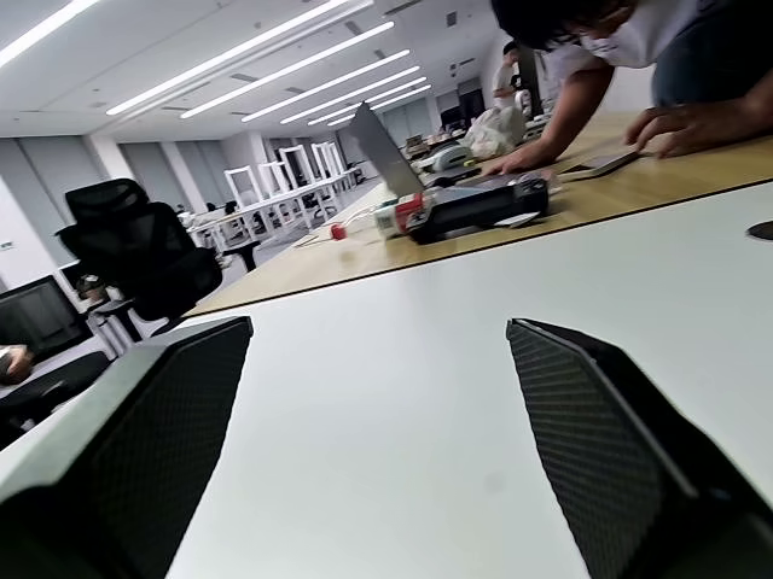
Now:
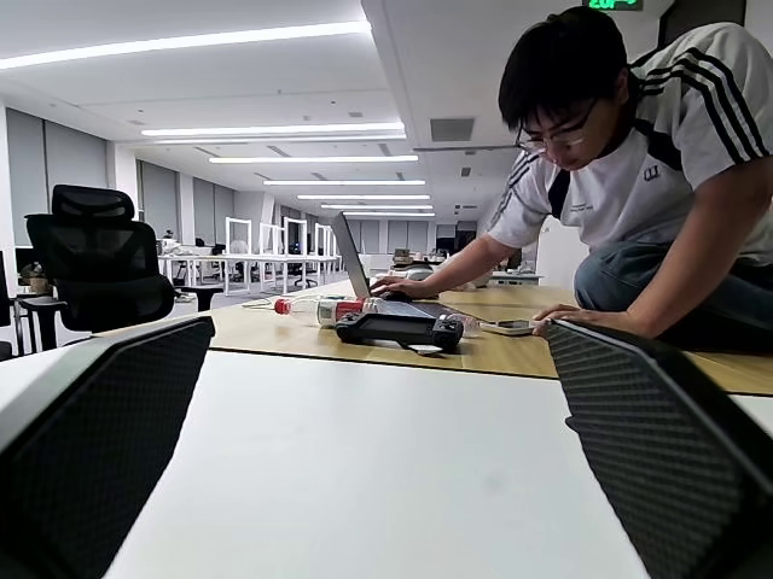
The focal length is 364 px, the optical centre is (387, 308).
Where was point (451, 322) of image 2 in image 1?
[532, 182]
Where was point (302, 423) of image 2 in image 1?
[447, 326]
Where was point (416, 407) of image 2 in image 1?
[552, 276]
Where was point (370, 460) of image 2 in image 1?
hidden
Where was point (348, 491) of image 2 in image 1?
hidden
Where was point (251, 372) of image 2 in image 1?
[355, 298]
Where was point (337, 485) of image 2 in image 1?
hidden
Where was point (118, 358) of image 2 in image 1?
on the gripper
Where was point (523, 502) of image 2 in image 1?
out of view
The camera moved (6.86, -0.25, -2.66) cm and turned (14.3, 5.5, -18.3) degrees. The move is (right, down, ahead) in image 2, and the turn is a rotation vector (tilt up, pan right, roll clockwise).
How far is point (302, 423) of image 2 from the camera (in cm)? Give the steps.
Match in image 1: (447, 326)
Lens distortion: small
Corrected for the turn = (447, 326) rotated by (-14.3, -5.5, 18.3) degrees = (390, 431)
Disparity in x = 390 - 302 = 88 px
Pixels from centre = 390 - 387 = 3 px
Depth = (focal length * move right - pixels from centre * move ahead) / disparity = (364 * 6.86 - 3 * (-2.66)) / 88 = (2497.04 - (-7.98)) / 88 = 2505.02 / 88 = 28.5 cm
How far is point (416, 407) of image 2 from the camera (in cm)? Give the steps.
Match in image 1: (552, 276)
Lens distortion: small
Corrected for the turn = (552, 276) rotated by (-14.3, -5.5, 18.3) degrees = (503, 413)
Disparity in x = 503 - 416 = 87 px
Pixels from centre = 503 - 387 = 116 px
Depth = (focal length * move right - pixels from centre * move ahead) / disparity = (364 * 6.86 - 116 * (-2.66)) / 87 = (2497.04 - (-308.56)) / 87 = 2805.6 / 87 = 32.2 cm
